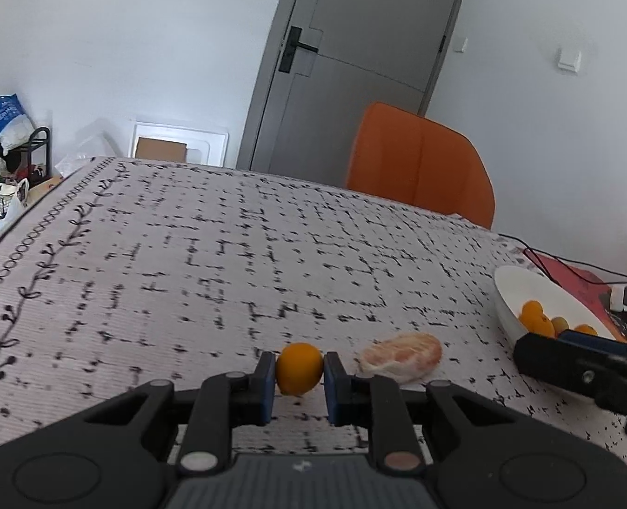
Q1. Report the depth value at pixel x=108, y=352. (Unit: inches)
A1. 6in

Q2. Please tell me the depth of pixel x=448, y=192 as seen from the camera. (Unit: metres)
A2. 0.88m

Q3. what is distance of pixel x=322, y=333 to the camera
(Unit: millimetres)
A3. 227mm

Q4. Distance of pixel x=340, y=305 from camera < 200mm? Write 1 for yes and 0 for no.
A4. 0

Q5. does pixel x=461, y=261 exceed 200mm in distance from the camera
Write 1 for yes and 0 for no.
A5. 1

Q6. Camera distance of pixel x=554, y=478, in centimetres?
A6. 4cm

